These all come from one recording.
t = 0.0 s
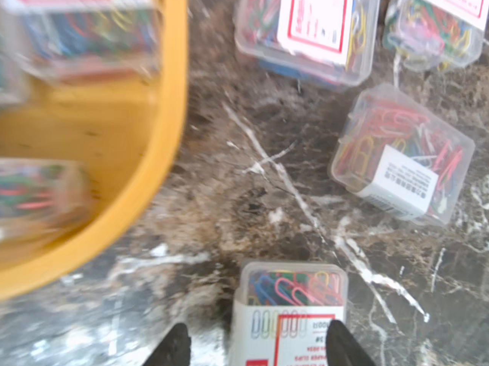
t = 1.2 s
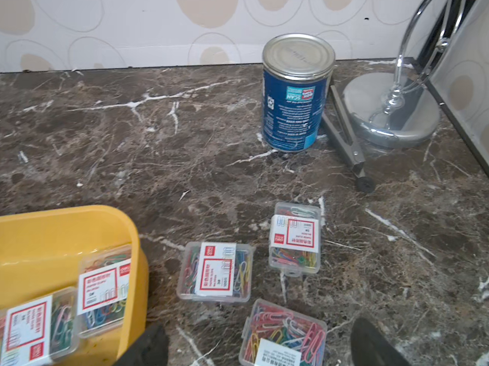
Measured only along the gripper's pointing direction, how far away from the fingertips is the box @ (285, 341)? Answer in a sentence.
The approach depth from the fingertips to the box @ (285, 341) is about 7.9 centimeters.

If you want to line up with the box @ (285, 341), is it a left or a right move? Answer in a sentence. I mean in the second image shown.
With the gripper as reference, the box @ (285, 341) sits to the right.

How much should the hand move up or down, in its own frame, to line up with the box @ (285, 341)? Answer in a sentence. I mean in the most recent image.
The vertical component of the box @ (285, 341)'s offset from the gripper axis, in the wrist image, is 11.7 centimeters down.

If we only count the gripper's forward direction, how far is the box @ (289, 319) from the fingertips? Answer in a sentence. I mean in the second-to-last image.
The forward offset of the box @ (289, 319) from the gripper's fingertips along the approach axis is 1.7 centimeters.

